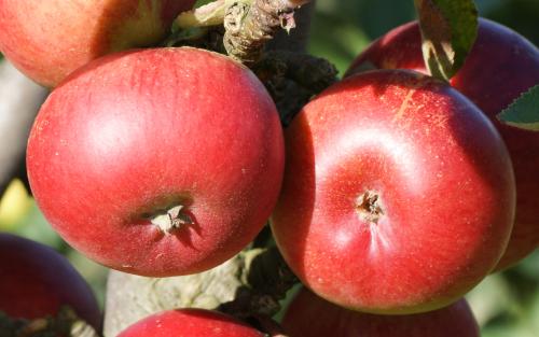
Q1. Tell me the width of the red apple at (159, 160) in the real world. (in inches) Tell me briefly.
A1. About 2.9in across.

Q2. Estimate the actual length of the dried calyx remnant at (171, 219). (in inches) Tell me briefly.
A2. 0.5in, roughly.

